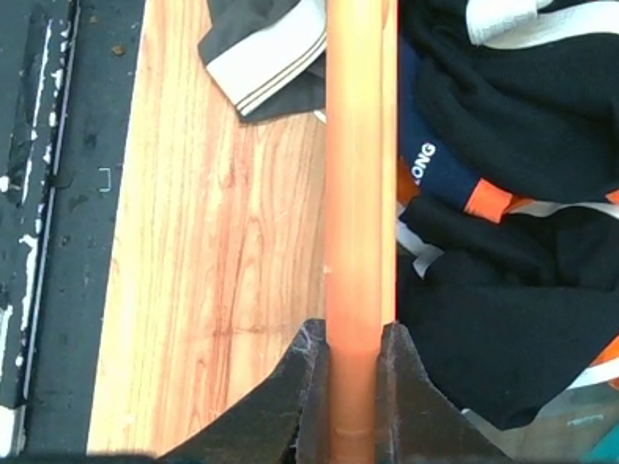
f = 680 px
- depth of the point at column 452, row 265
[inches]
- 12.9 inches
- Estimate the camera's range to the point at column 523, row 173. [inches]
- 12.5 inches
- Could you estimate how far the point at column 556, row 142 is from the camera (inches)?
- 12.7 inches
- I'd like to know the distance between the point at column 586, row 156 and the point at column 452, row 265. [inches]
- 3.3 inches
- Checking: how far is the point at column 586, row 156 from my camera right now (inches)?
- 12.5 inches
